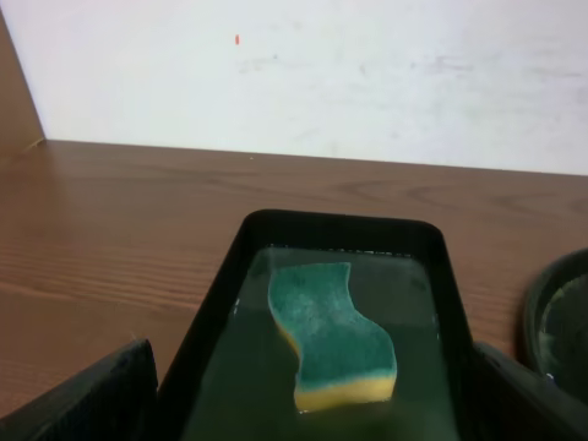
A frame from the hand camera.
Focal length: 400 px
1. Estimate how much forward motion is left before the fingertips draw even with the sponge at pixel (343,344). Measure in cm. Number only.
13.1
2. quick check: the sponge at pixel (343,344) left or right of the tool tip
right
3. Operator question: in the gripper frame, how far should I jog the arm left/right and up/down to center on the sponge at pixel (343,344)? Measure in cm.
2.3 right; 11.8 down
